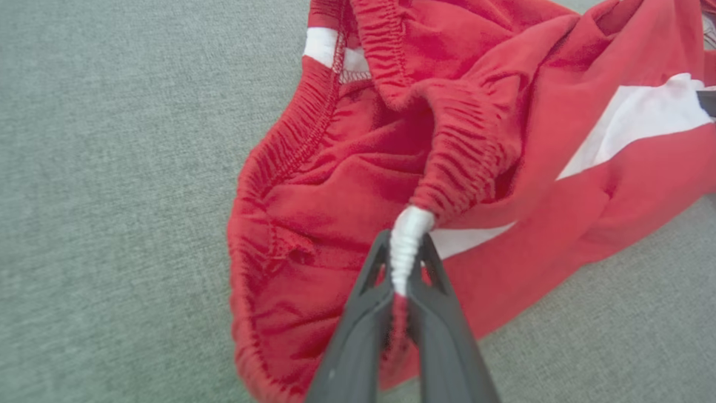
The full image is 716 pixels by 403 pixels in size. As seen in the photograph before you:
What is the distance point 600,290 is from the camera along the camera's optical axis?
5.90 inches

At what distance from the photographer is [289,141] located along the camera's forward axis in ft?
0.505

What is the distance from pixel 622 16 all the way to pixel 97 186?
260 mm

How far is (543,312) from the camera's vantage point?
13.9cm

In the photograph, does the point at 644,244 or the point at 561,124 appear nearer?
the point at 561,124

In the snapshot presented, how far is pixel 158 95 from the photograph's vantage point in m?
0.169

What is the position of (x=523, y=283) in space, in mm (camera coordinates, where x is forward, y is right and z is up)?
(135, 66, -33)

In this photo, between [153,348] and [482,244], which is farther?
[482,244]

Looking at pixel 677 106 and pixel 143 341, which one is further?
pixel 677 106

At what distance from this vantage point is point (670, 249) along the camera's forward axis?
6.64 inches

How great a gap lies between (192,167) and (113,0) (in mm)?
136

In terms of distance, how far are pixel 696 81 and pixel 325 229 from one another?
9.23 inches

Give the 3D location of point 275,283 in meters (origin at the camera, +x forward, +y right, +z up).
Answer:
(0.124, -0.028, -0.028)

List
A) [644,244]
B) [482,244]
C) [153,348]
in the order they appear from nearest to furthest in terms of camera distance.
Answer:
[153,348]
[482,244]
[644,244]

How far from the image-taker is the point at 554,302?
143 mm

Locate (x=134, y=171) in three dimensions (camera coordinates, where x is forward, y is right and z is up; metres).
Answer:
(0.144, -0.084, 0.011)

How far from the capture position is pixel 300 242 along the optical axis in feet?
0.426

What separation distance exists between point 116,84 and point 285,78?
0.073 m

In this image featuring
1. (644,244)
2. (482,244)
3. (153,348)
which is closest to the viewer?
(153,348)

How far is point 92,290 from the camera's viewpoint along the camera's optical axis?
0.117 meters

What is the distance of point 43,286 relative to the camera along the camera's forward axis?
11.6cm

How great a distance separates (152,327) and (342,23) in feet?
0.497

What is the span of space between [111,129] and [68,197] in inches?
1.35
